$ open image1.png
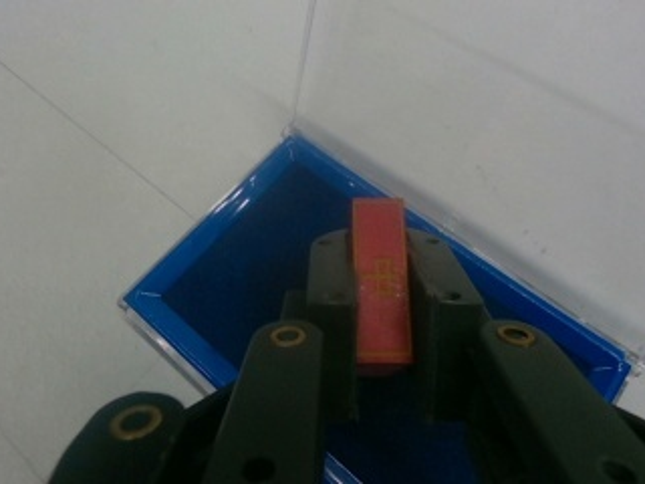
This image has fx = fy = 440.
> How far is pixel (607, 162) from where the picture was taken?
6.7 inches
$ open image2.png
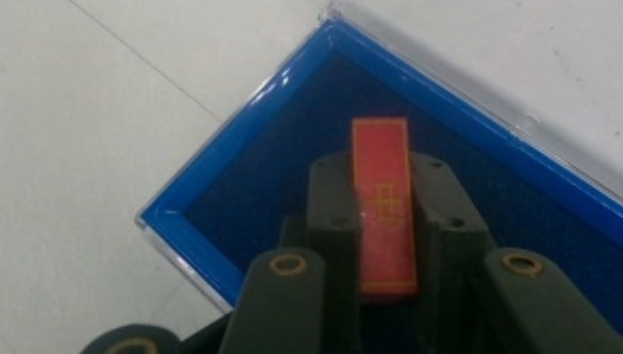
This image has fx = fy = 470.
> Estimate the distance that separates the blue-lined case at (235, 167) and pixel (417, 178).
2.3 inches
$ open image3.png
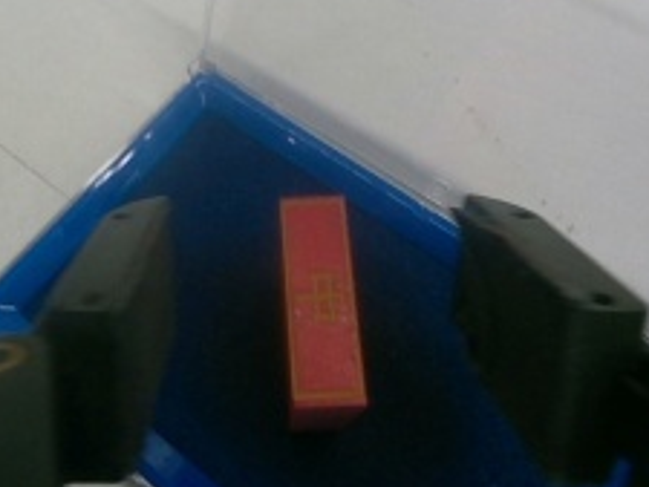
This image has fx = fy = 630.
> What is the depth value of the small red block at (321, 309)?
3.9 inches
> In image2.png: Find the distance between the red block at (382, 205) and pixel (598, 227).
2.5 inches
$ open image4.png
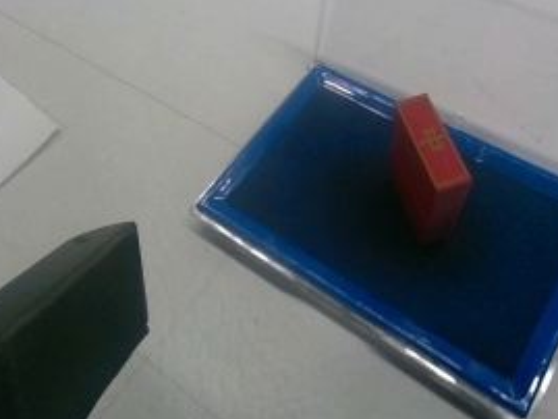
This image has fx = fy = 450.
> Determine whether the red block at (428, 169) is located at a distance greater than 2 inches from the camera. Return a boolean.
True
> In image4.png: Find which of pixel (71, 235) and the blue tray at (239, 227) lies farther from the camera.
Pixel (71, 235)
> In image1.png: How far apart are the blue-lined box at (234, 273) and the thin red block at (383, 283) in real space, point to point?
2.7 inches
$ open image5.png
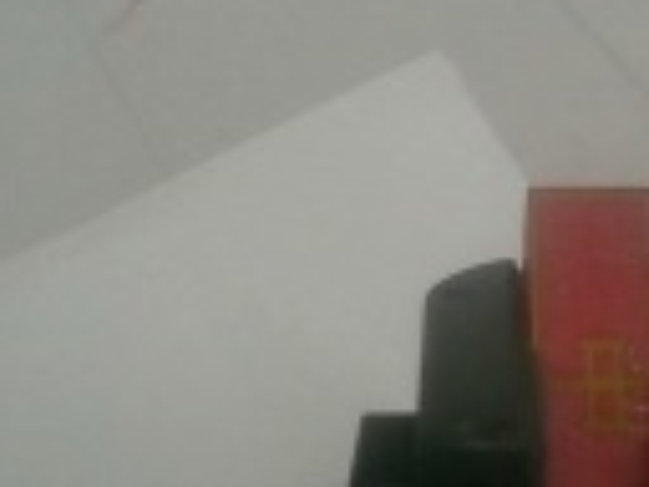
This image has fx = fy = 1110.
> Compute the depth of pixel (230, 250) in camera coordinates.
8.8 inches
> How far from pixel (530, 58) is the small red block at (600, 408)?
6.1 inches
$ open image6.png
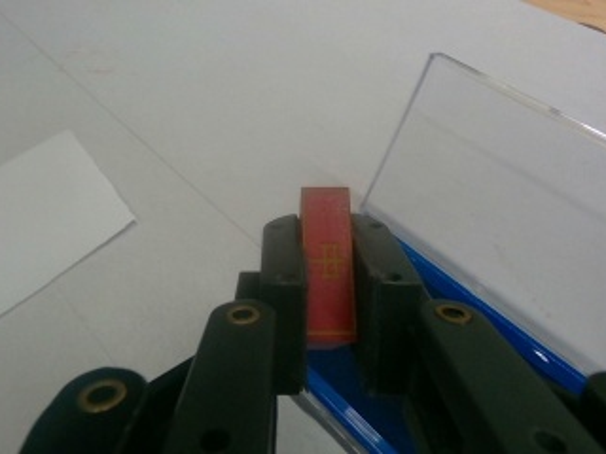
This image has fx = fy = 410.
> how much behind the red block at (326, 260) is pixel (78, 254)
5.1 inches
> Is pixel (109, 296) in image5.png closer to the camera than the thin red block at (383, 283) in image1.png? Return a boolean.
False
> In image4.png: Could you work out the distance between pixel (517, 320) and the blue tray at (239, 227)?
4.0 inches
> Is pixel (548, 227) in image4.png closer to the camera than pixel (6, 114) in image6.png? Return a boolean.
True
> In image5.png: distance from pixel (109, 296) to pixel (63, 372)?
0.7 inches
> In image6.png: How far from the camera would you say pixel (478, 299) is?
7.3 inches
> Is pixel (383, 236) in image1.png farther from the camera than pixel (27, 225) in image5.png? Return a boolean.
False
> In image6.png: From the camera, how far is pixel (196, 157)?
10.1 inches
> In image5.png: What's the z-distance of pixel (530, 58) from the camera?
9.1 inches
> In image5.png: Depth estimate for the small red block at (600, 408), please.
3.4 inches
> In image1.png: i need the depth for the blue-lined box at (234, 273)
5.7 inches
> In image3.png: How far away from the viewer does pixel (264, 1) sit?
7.4 inches
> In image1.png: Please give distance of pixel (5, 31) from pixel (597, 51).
11.1 inches
